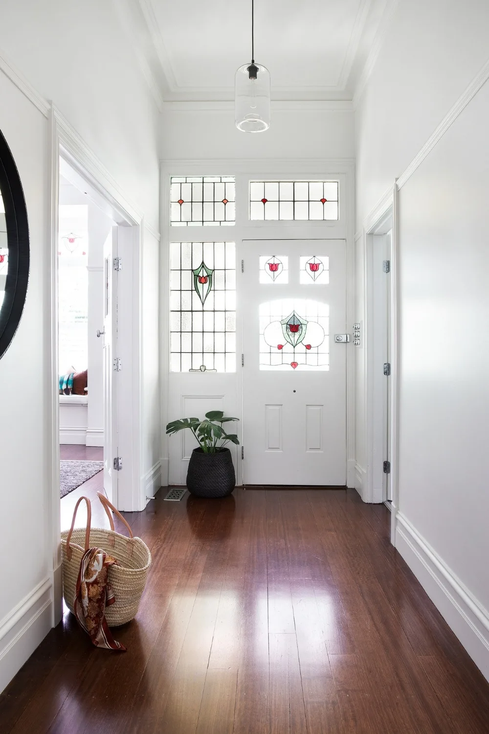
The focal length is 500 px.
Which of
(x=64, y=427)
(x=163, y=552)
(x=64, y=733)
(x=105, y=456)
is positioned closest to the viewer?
(x=64, y=733)

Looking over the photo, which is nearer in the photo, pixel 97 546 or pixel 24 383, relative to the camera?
pixel 24 383

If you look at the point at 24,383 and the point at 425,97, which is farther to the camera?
the point at 425,97

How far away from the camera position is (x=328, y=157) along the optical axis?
4184 millimetres

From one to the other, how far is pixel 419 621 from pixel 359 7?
11.3 ft

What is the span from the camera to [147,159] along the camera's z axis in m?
3.80

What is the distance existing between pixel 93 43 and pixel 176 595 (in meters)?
2.78

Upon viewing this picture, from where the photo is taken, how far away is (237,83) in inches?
119

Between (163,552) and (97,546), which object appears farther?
(163,552)

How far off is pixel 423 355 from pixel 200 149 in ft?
9.16

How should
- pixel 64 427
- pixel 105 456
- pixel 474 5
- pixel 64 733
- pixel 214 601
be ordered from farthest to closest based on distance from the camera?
pixel 64 427
pixel 105 456
pixel 214 601
pixel 474 5
pixel 64 733

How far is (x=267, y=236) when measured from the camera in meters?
4.21

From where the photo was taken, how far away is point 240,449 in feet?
13.8

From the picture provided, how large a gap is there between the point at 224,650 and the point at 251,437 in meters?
2.36

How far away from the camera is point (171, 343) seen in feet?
14.0

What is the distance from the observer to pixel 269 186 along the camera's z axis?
4258mm

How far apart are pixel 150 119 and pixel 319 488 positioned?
3.23m

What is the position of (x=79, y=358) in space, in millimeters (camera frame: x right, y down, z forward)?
(-2407, -125, 7332)

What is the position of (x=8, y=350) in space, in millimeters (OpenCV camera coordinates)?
(-819, -58, 1736)

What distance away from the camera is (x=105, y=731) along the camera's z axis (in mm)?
1496

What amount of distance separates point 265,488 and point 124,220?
7.80 ft

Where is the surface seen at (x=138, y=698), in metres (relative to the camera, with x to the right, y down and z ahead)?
(-0.35, 1.08, 1.64)

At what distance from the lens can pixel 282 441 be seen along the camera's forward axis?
13.8ft
